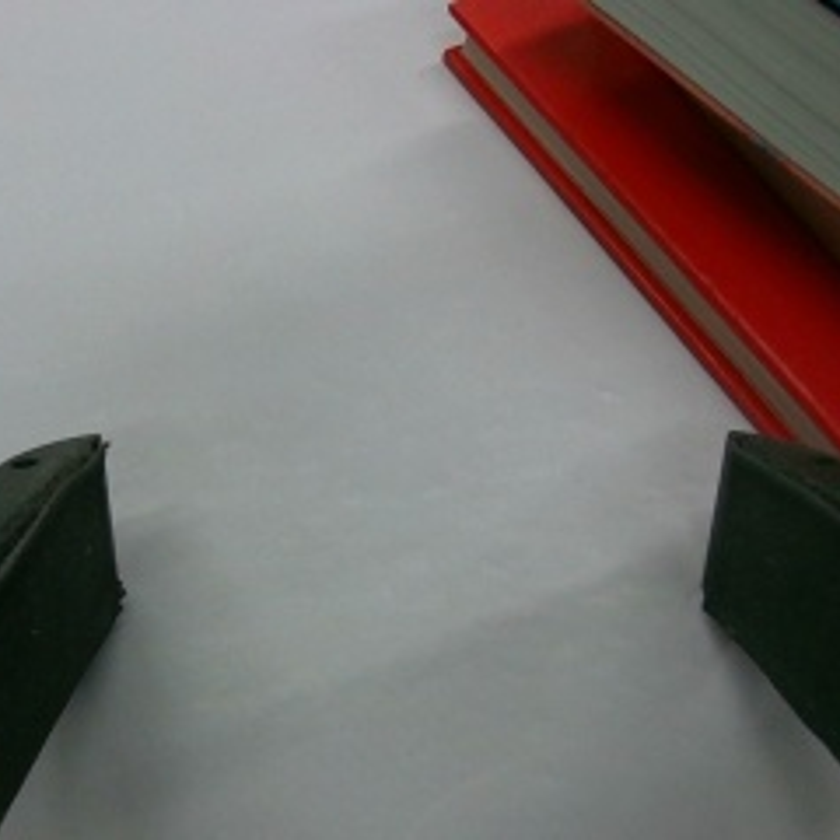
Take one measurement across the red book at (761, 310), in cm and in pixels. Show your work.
Actual span ~ 2.4 cm
Endpoints: (704, 363), (826, 252)
Span in pixels = sqrt((826 - 704)**2 + (363 - 252)**2) = 165 px
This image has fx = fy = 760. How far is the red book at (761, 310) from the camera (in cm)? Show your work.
Distance from the camera = focal length * actual span / span in pixels = 760 * 2.4 / 165 = 11.1 cm
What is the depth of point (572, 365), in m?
0.119
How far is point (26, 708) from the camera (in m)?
0.069
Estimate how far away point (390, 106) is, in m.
0.148
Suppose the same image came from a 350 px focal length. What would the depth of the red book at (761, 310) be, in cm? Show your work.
Distance from the camera = focal length * actual span / span in pixels = 350 * 2.4 / 165 = 5.1 cm
